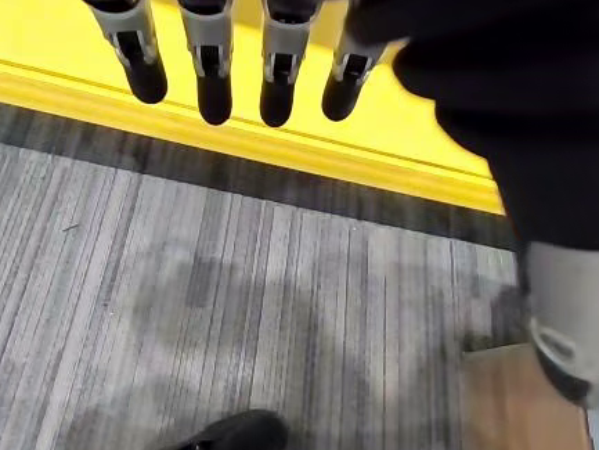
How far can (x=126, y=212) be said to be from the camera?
22.04 inches

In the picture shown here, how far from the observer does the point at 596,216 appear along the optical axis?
2.79 inches

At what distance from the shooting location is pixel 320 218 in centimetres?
64.1

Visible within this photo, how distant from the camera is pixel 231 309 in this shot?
55.5 centimetres

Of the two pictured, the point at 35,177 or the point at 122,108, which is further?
the point at 35,177

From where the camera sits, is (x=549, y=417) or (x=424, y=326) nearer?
(x=549, y=417)

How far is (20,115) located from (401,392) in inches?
25.25

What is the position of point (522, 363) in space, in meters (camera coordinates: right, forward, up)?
(0.261, 0.535, -0.165)

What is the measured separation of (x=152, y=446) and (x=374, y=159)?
40.3 centimetres

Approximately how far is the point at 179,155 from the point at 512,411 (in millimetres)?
539

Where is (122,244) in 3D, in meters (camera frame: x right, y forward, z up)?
(-0.233, 0.543, -0.025)

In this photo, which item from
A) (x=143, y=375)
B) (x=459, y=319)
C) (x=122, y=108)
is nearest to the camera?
(x=122, y=108)

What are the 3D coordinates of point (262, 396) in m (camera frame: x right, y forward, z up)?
(-0.047, 0.529, -0.216)

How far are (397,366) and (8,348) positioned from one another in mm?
491

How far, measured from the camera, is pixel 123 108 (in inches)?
14.96

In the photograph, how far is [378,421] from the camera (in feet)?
1.837

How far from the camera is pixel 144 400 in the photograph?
1.600 feet

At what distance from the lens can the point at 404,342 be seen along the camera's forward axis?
0.608 meters

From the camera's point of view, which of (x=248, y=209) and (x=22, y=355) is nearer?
(x=22, y=355)

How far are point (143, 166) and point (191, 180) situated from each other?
7.0 centimetres

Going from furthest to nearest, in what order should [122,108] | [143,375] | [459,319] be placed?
[459,319], [143,375], [122,108]

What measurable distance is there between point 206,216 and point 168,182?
0.074m

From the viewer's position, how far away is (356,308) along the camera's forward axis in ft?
1.988
